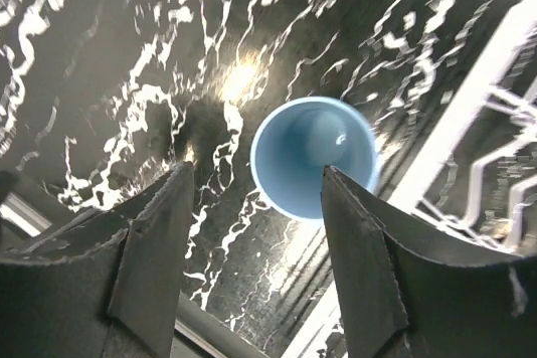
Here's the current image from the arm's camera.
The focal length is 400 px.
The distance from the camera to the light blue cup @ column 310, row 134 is 0.34 meters.
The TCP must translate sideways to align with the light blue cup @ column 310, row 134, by 0.05 meters right.
